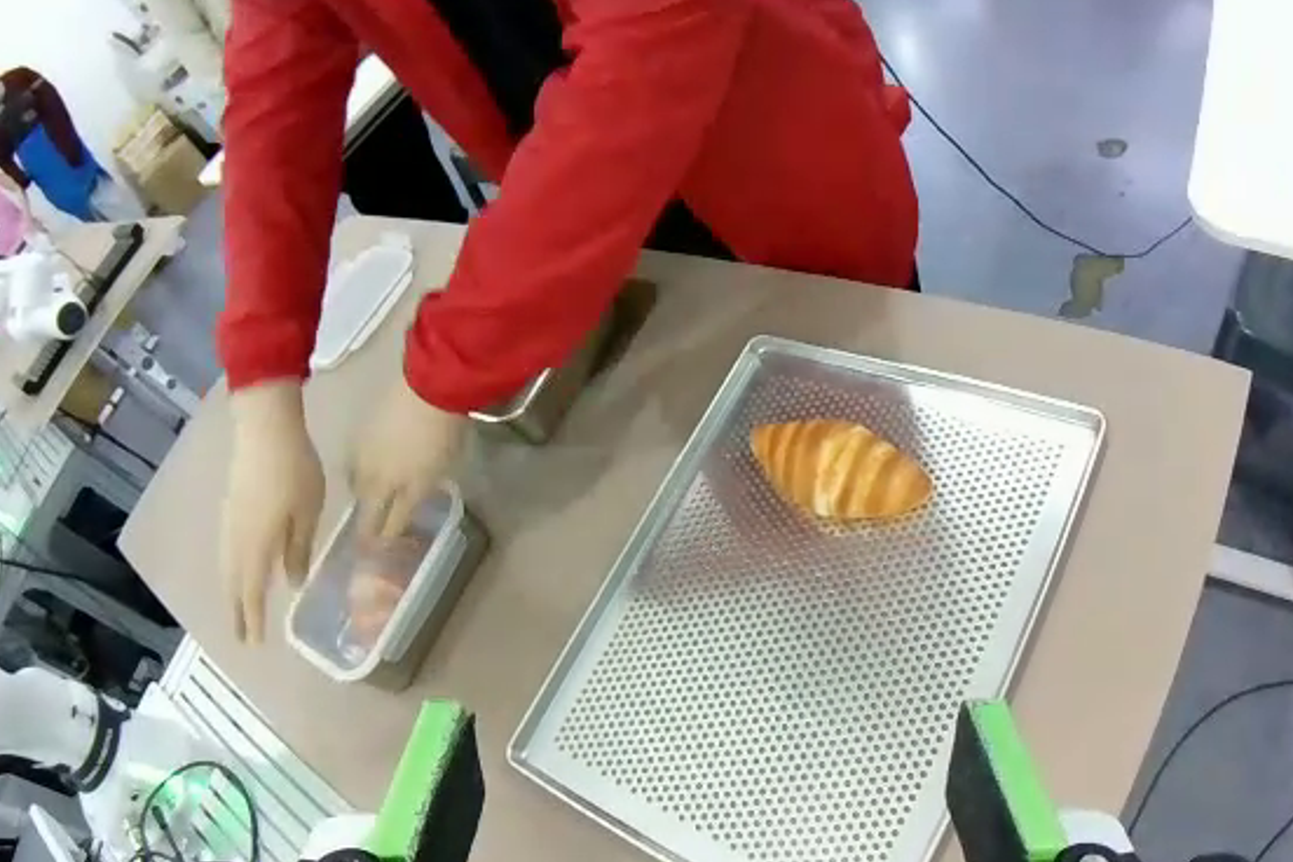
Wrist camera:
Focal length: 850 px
The width of the bread located at (830,467) is 72 mm.
Measured end to end, the bread located at (830,467) is approximately 117 mm.
Along the camera's viewing axis, the bread located at (830,467) is 588 mm out.
